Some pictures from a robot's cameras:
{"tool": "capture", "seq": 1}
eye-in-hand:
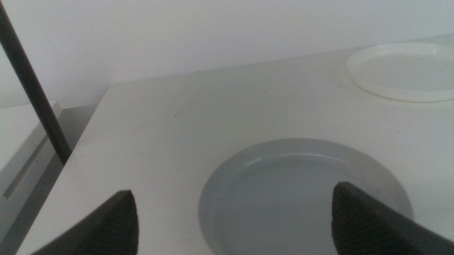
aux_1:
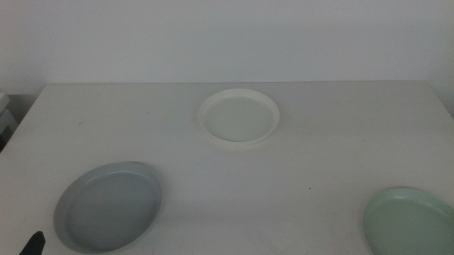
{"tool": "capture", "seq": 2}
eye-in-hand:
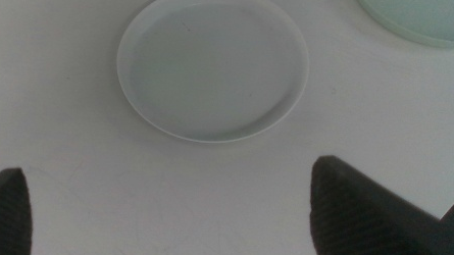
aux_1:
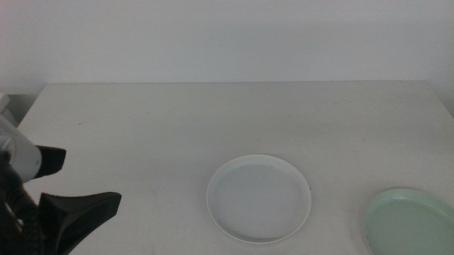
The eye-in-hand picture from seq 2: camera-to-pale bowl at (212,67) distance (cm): 46.6
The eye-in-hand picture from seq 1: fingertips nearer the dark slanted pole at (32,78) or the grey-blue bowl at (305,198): grey-blue bowl
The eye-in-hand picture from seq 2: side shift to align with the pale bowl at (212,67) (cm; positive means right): 5.0
